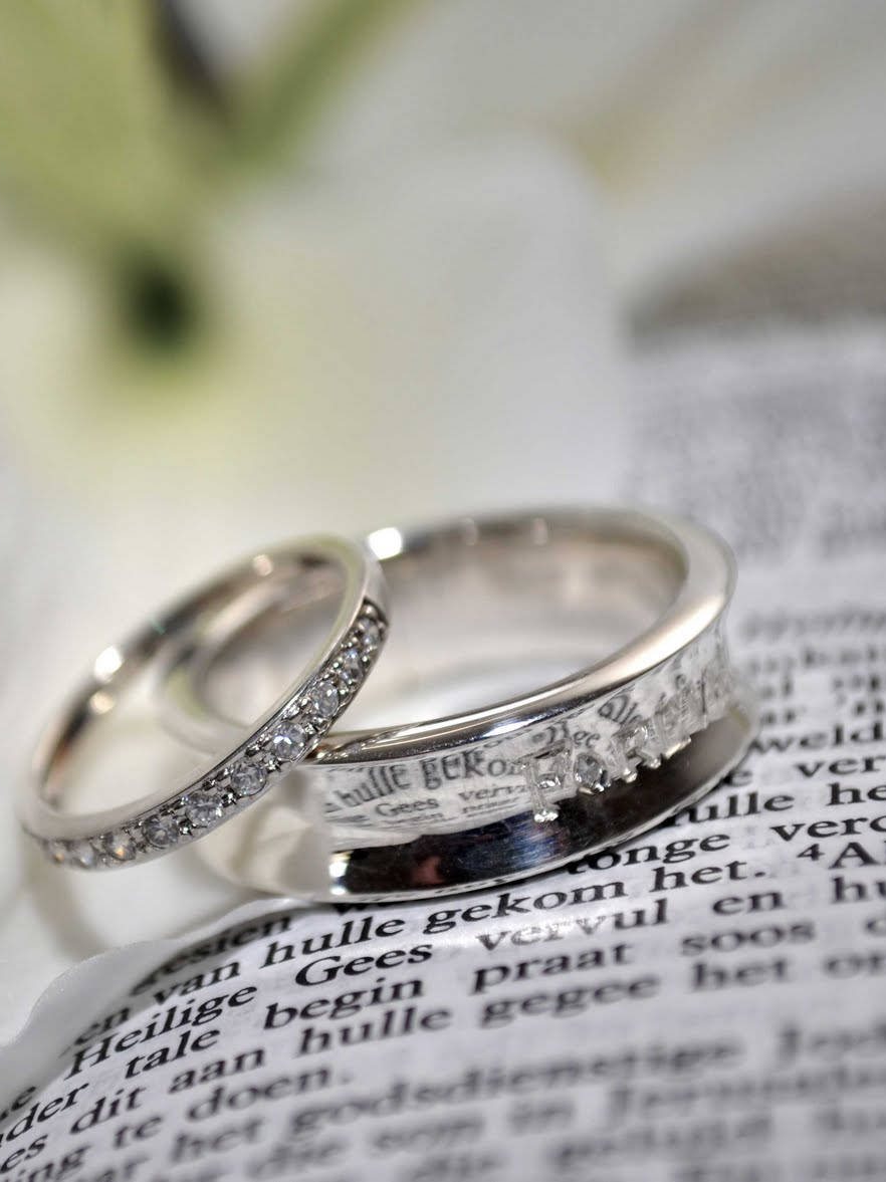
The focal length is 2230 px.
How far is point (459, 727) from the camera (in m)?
0.103
